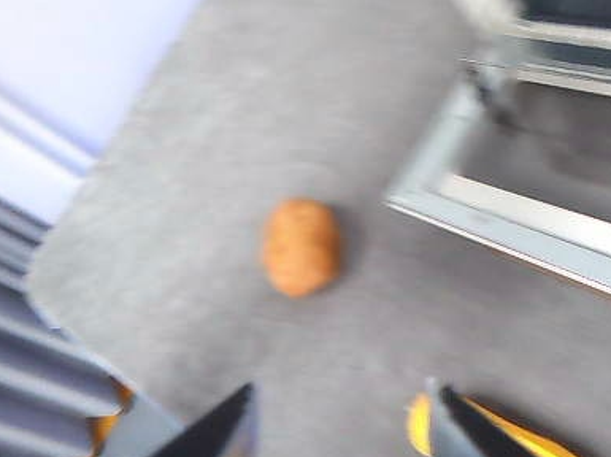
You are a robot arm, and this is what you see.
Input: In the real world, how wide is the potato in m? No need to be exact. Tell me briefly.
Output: About 0.07 m, judging by the image.
